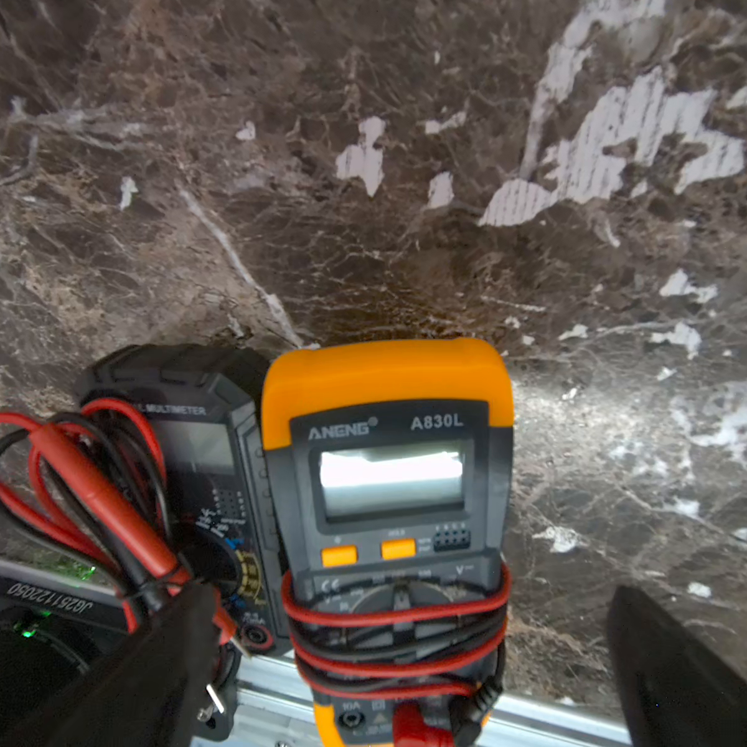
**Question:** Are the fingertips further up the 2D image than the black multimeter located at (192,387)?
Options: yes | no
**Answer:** no

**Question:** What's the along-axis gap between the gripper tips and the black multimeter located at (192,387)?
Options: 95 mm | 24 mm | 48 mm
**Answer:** 48 mm

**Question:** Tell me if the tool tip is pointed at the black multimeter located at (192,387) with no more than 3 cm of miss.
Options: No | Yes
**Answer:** No

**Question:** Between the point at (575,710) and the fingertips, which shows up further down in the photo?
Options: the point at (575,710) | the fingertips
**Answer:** the point at (575,710)

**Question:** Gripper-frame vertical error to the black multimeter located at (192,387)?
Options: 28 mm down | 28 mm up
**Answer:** 28 mm up

